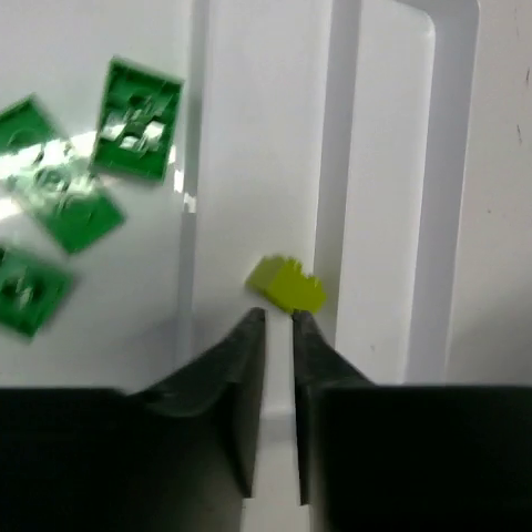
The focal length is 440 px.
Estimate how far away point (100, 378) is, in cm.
21.8
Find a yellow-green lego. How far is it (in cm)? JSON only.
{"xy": [277, 277], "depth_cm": 22.0}
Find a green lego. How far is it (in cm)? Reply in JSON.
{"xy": [36, 163], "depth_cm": 19.2}
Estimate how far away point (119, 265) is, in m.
0.22
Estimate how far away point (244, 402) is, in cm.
9.2
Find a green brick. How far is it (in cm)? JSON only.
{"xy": [140, 100], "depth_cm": 19.4}
